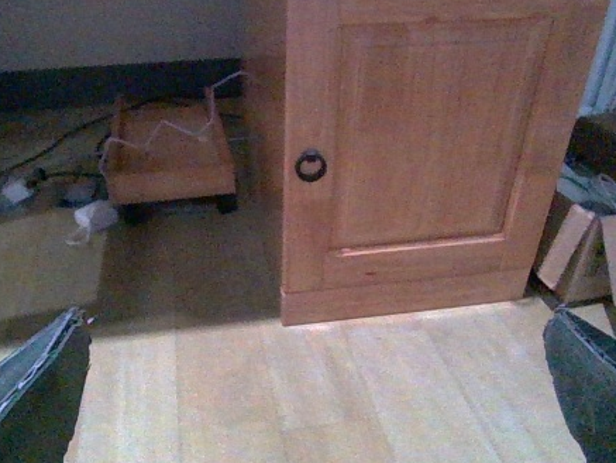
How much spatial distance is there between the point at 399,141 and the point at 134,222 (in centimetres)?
61.4

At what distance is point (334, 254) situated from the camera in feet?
2.689

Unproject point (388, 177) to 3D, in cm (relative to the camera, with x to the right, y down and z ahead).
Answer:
(10.8, -7.5, 77.4)

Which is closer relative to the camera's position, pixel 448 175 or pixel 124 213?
pixel 448 175

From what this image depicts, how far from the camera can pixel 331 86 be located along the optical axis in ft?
2.258

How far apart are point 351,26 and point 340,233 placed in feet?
0.941

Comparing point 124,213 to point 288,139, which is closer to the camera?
point 288,139

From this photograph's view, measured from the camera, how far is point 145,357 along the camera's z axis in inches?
32.47

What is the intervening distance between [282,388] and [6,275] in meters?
0.555

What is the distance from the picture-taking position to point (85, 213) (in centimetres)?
112.4

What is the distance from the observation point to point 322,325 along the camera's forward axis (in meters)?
0.898

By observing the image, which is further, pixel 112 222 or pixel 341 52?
pixel 112 222

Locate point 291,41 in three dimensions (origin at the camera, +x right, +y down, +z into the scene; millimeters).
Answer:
(-20, -222, 647)

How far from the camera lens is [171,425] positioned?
72.7 centimetres

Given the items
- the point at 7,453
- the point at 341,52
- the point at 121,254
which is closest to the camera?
the point at 7,453

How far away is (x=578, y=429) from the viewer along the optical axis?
9.6 cm

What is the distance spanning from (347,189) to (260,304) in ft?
0.901

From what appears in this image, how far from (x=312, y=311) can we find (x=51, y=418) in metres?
0.788

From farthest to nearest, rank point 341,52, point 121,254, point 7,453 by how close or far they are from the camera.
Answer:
point 121,254 → point 341,52 → point 7,453

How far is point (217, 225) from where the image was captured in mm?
1126

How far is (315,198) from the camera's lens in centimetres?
76.7

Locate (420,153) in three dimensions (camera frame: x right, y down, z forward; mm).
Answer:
(151, -106, 766)

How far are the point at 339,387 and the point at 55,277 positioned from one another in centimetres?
53.9
